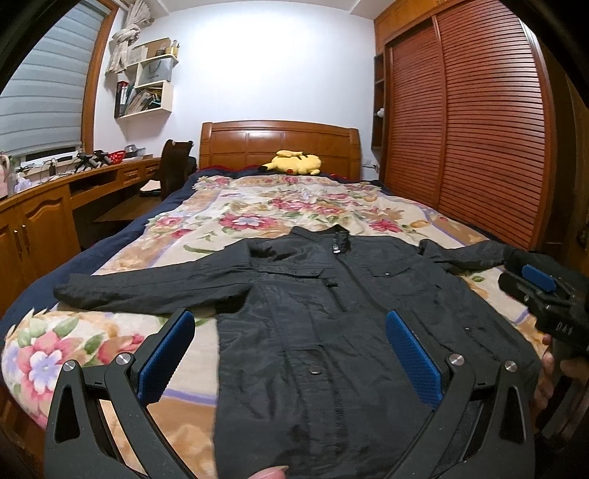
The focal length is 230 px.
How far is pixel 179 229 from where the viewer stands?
2.206 feet

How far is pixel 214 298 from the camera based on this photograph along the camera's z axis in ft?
1.119

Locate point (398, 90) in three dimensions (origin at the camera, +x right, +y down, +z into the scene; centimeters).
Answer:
(83.9, -121.6, 128.3)

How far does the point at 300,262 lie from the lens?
44.4cm

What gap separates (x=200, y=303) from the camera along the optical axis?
0.336 meters

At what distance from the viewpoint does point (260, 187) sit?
4.491 feet

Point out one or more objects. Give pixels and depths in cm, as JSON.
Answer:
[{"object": "yellow plush toy", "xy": [293, 162], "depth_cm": 164.0}, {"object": "wooden headboard", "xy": [280, 142], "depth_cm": 175.3}]

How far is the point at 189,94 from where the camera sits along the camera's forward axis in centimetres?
153.8

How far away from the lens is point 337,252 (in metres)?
0.550

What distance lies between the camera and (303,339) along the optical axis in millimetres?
279

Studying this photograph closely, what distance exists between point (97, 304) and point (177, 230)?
0.402m

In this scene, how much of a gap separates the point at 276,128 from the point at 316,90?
534mm

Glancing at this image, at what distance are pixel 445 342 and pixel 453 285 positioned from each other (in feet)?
0.648

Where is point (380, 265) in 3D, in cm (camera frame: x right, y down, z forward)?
(21.1, 3.9, 49.4)

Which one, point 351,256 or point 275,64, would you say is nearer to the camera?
point 351,256

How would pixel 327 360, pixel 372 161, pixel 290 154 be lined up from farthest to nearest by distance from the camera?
pixel 372 161 > pixel 290 154 > pixel 327 360

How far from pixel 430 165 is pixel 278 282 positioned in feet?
4.120

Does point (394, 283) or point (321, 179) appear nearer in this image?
point (394, 283)
